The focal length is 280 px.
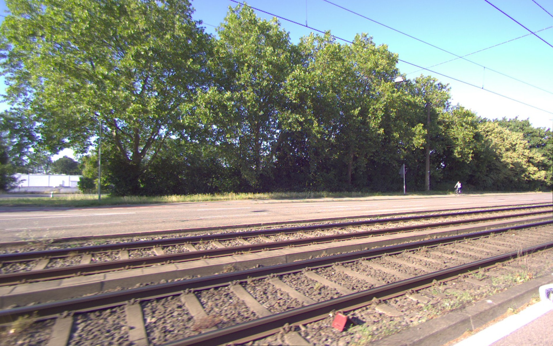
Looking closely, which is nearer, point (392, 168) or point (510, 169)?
point (392, 168)

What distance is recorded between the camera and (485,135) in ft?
161

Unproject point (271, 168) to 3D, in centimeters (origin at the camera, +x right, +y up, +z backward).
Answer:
(-75, 68, -3080)

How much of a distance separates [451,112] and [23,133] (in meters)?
45.3

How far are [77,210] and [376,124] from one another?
87.9 ft

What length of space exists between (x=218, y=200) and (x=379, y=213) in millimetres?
12328

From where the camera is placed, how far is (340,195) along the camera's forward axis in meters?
26.6

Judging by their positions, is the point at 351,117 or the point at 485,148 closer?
the point at 351,117

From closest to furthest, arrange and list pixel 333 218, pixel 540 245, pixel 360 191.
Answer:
pixel 540 245, pixel 333 218, pixel 360 191

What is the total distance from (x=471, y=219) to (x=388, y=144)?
2286 cm

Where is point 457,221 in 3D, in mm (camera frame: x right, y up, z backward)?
(6420, -1587, -10176)

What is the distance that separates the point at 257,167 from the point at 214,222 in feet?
63.4

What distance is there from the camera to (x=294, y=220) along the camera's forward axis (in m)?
9.57

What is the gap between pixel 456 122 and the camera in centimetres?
3741

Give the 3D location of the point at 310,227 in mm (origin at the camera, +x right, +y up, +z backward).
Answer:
(969, -1565, -8782)

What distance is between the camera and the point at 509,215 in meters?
12.2

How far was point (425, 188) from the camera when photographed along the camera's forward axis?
37309 millimetres

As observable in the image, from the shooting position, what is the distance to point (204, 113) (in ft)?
66.4

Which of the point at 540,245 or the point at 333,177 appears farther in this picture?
the point at 333,177

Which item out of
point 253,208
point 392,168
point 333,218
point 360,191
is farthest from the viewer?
point 392,168

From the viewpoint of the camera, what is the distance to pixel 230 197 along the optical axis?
2255 cm

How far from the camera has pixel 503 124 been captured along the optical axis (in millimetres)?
58260

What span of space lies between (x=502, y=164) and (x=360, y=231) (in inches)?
2014
